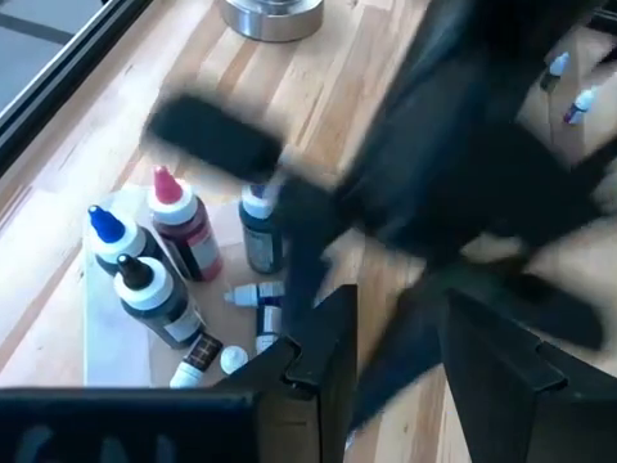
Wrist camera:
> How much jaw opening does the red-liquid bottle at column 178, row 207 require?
3.2 centimeters
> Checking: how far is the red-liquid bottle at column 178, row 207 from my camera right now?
25.5 centimeters
